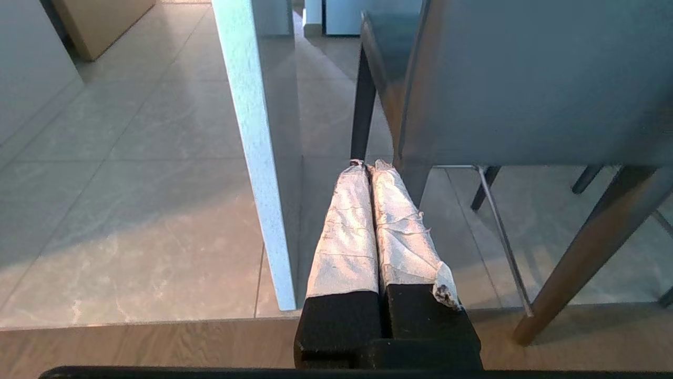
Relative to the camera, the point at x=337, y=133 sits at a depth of one hundred thirty-one centimetres.
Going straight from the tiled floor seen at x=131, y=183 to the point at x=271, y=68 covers eighty-six centimetres.
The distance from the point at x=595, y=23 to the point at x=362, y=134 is fifty-nine centimetres.
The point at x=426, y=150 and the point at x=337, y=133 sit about ninety-six centimetres from each other.
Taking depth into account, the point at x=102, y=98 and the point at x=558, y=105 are one hundred seventy-one centimetres apart.
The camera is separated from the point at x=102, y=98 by one hundred forty-six centimetres.
